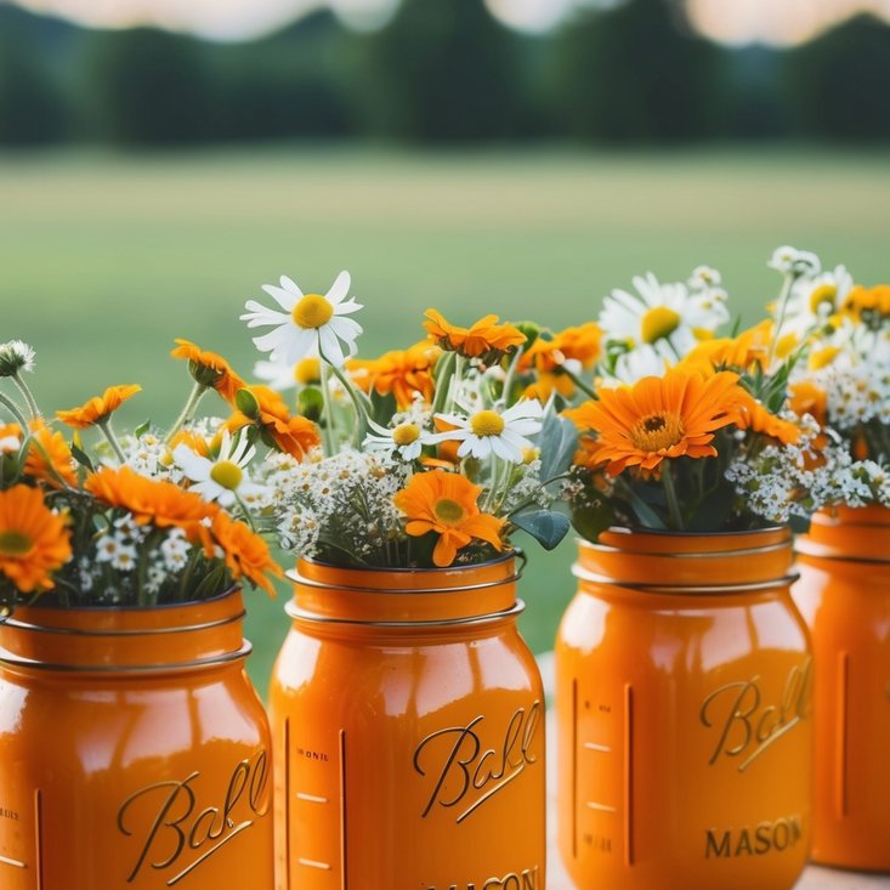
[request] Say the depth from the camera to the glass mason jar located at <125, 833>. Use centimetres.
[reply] 73.9 cm
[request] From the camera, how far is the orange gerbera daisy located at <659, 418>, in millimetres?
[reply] 835 mm
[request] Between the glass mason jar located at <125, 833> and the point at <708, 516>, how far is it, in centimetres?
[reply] 23.9 cm
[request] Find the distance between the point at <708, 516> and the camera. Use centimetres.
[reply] 86.9 cm
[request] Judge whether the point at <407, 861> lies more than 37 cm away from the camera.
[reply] Yep
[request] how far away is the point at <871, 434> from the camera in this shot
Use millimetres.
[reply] 918 mm
